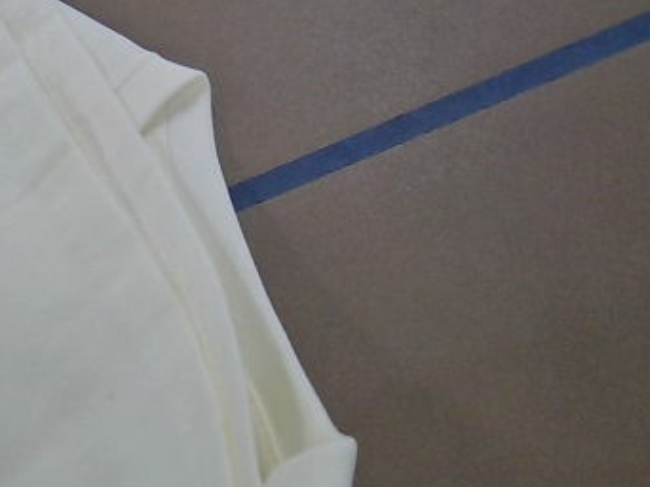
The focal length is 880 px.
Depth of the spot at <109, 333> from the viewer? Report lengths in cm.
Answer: About 25.4 centimeters from the camera.
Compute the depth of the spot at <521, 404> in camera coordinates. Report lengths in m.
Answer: 0.247 meters or so.
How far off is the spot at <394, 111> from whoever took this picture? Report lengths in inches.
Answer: 11.6 inches, roughly.
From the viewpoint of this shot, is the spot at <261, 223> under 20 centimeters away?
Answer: no
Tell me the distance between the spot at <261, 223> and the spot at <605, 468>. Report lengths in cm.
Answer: ~12.3 centimeters
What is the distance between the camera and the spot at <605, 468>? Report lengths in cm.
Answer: 23.8 centimeters from the camera.
